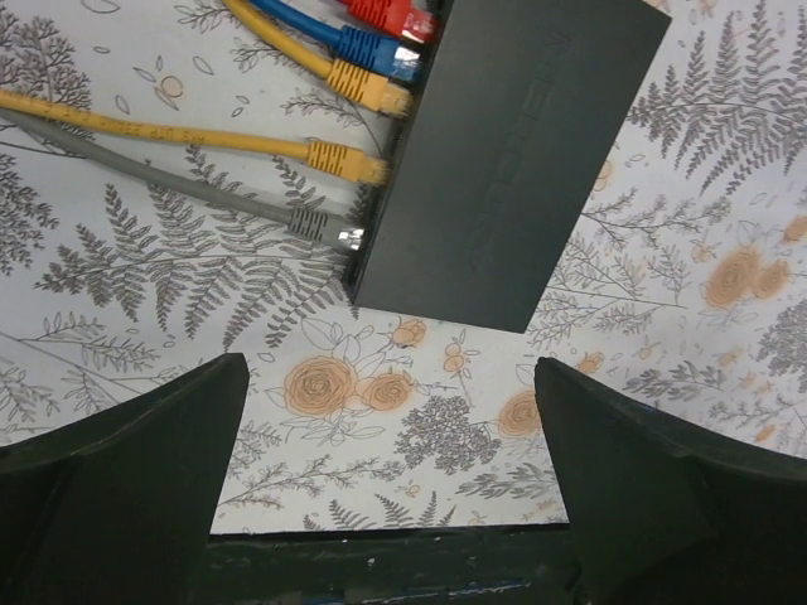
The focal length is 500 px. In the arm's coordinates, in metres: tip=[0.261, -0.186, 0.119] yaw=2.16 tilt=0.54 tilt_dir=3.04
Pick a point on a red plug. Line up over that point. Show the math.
Red plug: pixel (401, 25)
Going straight down, the gripper lands at: (314, 253)
Gap right in the image: about 0.035 m
Gap up in the image: about 0.095 m
Image right, in the arm's axes = (cos(yaw), sin(yaw)) = (cos(2.16), sin(2.16)) = (-0.556, 0.831)
Image up, in the arm's axes = (-sin(yaw), cos(yaw)) = (-0.831, -0.556)
Move = gap right * image right + gap up * image up = 0.035 * (-0.556, 0.831) + 0.095 * (-0.831, -0.556) = (-0.098, -0.024) m
Target = tip + move = (0.261, -0.186) + (-0.098, -0.024) = (0.163, -0.210) m
Length of the move = sqrt((-0.098)^2 + (-0.024)^2) = 0.101 m
Lined up already (within 0.02 m)? 0.101 >= 0.02, so no
